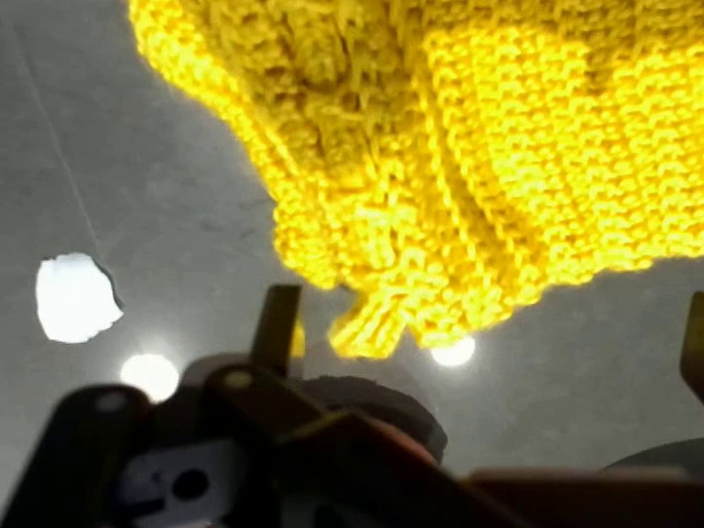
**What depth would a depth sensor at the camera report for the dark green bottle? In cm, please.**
dark green bottle not found

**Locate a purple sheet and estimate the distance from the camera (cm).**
not in frame

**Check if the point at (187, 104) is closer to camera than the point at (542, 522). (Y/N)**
N

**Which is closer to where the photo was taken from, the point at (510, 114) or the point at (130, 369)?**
point at (510, 114)

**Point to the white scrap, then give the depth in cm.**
(76, 297), 30 centimeters

